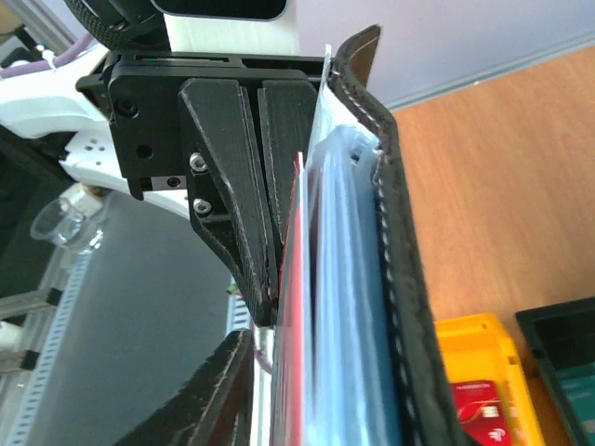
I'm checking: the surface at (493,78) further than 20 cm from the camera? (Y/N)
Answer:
Y
